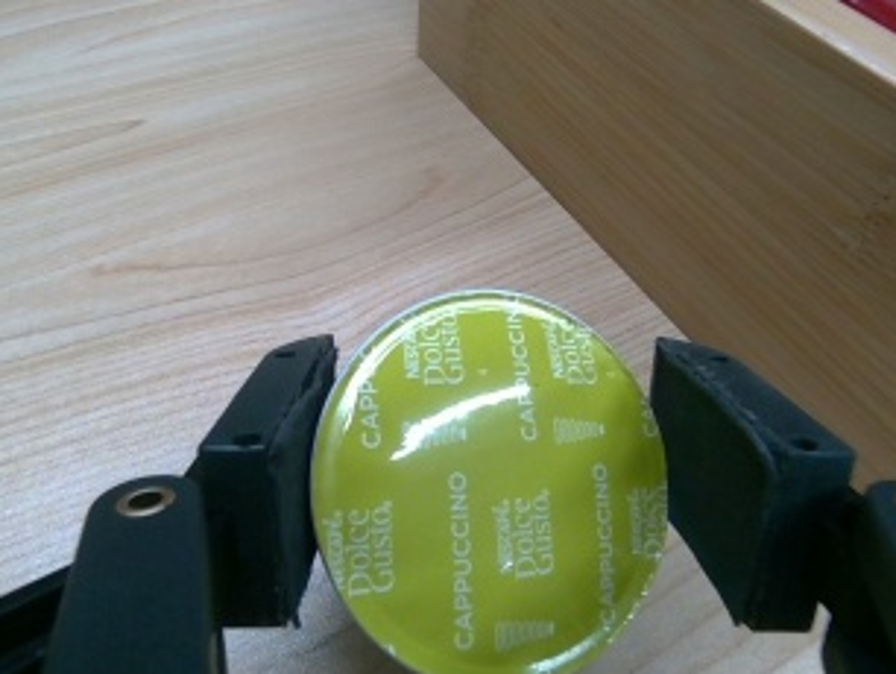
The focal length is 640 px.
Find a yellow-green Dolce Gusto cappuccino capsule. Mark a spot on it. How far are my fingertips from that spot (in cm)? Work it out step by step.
Where the fingertips would meet: at (485, 394), depth ≈ 11.4 cm
Yellow-green Dolce Gusto cappuccino capsule: at (493, 479), depth ≈ 7.4 cm
Forward = object depth − fingertip depth = 7.4 − 11.4 = -4.0 cm
Right of the fingertips ≈ -0.2 cm
Down from the fingertips ≈ 0.7 cm
Distance = √(forward² + right² + down²) = √((-4.0)² + (-0.2)² + 0.7²) = 4.1 cm
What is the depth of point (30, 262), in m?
0.16
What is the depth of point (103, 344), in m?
0.15
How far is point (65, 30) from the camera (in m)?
0.22
